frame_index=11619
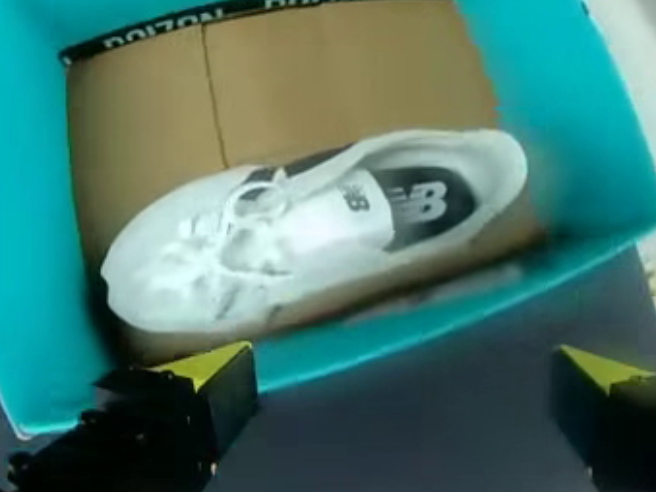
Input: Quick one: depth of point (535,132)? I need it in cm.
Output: approximately 31.1cm
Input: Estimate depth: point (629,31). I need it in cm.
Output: approximately 133.0cm
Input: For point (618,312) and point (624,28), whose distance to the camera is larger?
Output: point (624,28)
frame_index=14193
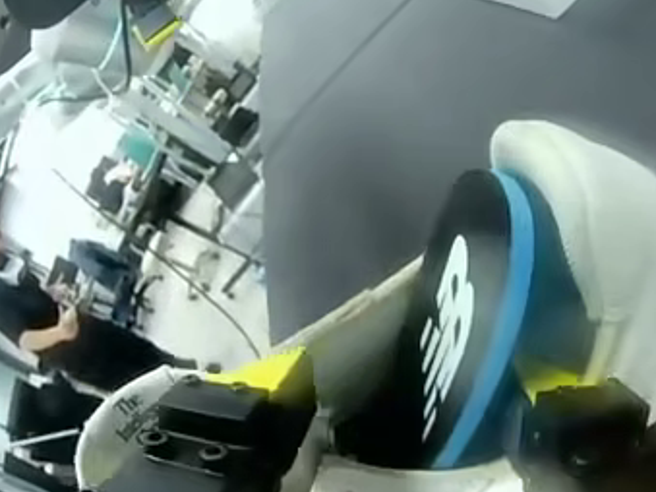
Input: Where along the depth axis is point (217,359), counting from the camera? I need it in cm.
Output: approximately 228.0cm
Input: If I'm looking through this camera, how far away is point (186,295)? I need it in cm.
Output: approximately 318.1cm
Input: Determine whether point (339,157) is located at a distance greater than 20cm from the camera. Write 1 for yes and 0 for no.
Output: 1
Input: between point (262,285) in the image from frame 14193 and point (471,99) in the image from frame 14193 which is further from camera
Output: point (262,285) in the image from frame 14193
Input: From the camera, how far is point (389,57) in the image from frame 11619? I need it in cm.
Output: approximately 34.4cm
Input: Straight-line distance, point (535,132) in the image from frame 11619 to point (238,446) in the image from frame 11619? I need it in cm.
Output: approximately 36.6cm
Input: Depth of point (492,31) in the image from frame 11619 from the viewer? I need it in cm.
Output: approximately 31.7cm
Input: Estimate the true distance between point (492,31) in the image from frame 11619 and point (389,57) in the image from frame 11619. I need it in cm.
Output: approximately 10.0cm
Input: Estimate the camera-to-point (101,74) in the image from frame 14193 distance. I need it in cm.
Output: approximately 40.8cm
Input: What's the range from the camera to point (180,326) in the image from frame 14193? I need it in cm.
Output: approximately 301.7cm
